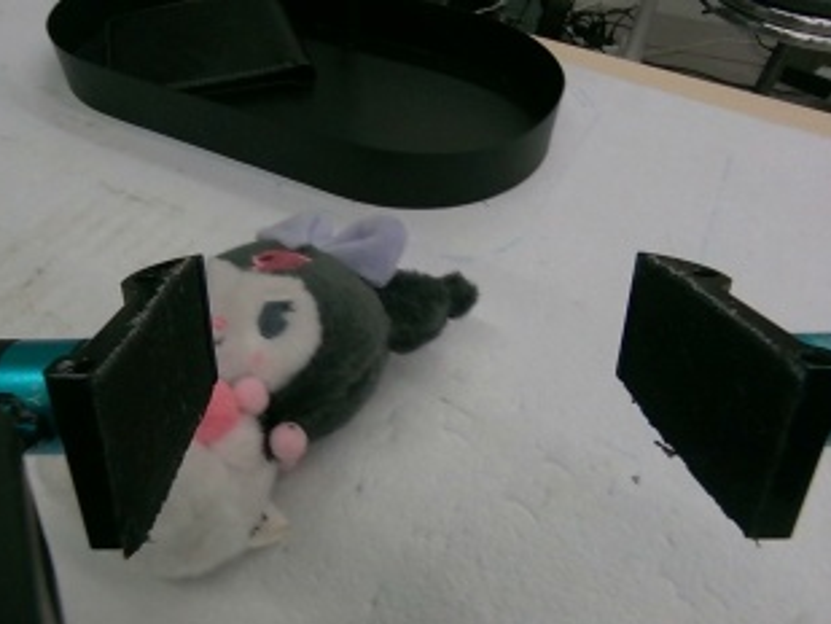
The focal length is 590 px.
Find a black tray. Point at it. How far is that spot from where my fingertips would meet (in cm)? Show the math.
Where the fingertips would meet: at (416, 367), depth ≈ 11.2 cm
Black tray: at (415, 125), depth ≈ 31.2 cm
Ahead = object depth − fingertip depth = 31.2 − 11.2 = 20.0 cm
Right of the fingertips ≈ 1.6 cm
Down from the fingertips ≈ -11.5 cm
Total distance = √(ahead² + right² + down²) = √(20.0² + 1.6² + (-11.5)²) = 23.1 cm
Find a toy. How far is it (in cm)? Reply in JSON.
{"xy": [318, 307], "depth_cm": 15.7}
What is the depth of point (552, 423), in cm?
19.4
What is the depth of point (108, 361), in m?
0.073
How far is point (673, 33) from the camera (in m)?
1.808
